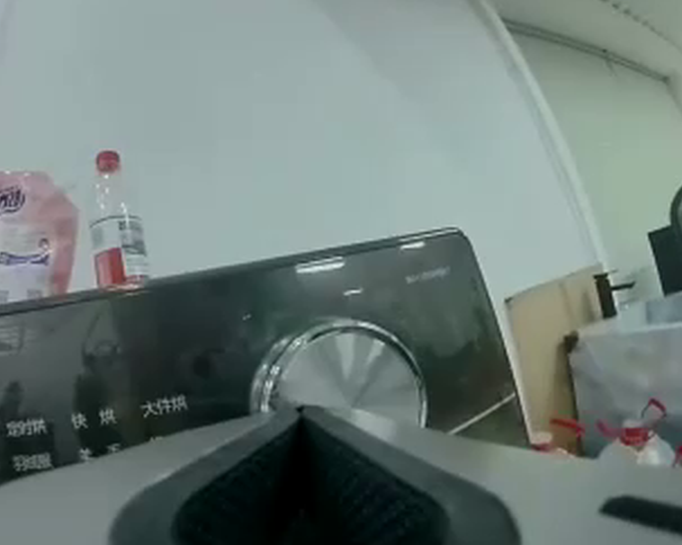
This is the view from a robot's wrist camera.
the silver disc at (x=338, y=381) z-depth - 0.126 meters
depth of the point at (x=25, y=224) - 0.338 meters
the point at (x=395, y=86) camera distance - 1.182 meters
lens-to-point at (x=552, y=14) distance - 1.930 meters
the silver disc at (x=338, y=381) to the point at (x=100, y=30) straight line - 1.397 meters
